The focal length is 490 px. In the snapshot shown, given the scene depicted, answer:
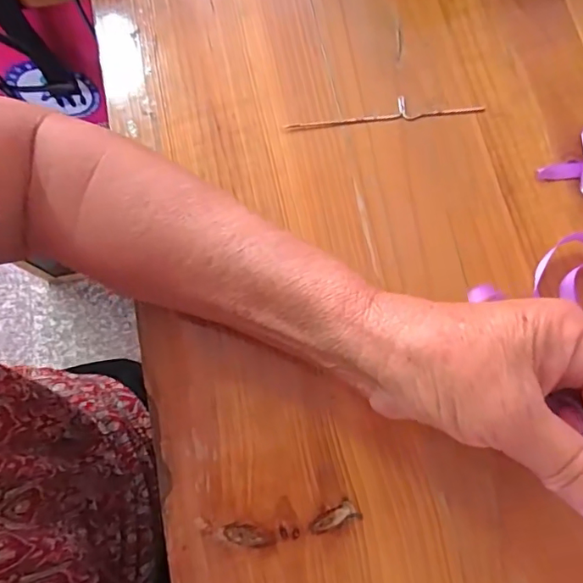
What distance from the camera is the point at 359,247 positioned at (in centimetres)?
28.9

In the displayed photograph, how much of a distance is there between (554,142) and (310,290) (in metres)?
0.195

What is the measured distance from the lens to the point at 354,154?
30.4 cm

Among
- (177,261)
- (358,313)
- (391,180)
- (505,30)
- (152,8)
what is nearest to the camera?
(358,313)

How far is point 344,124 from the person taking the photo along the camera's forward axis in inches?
12.09

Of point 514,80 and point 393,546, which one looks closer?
point 393,546

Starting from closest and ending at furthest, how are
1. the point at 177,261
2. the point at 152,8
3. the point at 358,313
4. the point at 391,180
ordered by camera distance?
the point at 358,313 < the point at 177,261 < the point at 391,180 < the point at 152,8

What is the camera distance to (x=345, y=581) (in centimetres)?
23.6

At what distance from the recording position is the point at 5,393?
12.31 inches

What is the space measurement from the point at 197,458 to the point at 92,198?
0.141m

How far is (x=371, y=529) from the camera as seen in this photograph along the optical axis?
23.9 cm

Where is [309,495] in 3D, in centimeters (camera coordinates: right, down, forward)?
(1.1, 10.7, 25.0)

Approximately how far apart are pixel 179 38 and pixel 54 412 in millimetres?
267

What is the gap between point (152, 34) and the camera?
357 millimetres

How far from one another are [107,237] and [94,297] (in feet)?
3.078

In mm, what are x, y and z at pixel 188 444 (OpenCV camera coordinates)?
(-54, 84, 273)

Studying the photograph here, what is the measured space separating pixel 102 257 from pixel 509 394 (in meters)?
0.195

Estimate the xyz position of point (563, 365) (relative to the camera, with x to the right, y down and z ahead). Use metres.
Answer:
(0.099, 0.027, 0.166)

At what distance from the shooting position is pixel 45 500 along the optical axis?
31.9 centimetres

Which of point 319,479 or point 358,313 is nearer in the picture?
point 358,313

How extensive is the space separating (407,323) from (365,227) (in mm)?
119

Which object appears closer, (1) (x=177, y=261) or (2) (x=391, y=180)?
(1) (x=177, y=261)

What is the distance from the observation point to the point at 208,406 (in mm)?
279
